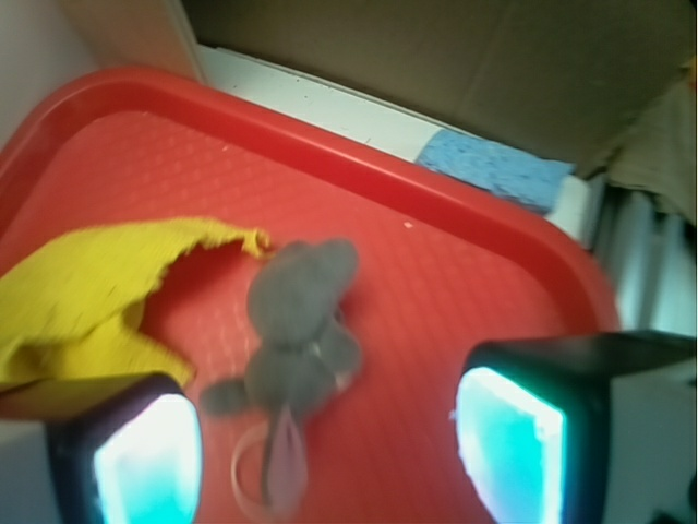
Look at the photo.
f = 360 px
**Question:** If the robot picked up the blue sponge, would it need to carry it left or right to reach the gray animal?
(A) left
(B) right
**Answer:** A

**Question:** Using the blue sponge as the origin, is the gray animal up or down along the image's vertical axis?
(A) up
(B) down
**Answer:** B

